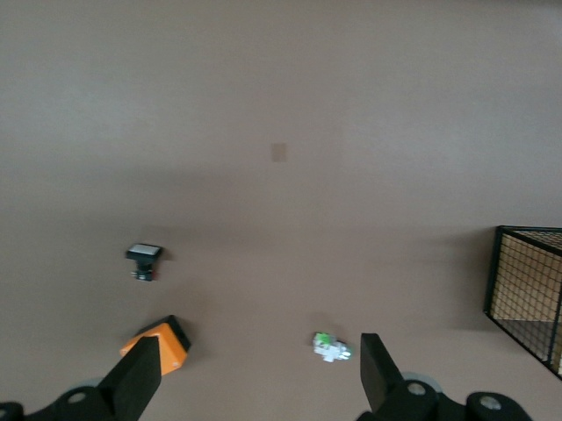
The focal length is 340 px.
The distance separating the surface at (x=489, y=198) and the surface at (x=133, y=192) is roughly fifty-eight centimetres.
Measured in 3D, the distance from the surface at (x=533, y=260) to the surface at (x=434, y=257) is fourteen centimetres.
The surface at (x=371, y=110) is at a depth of fifty-three centimetres.
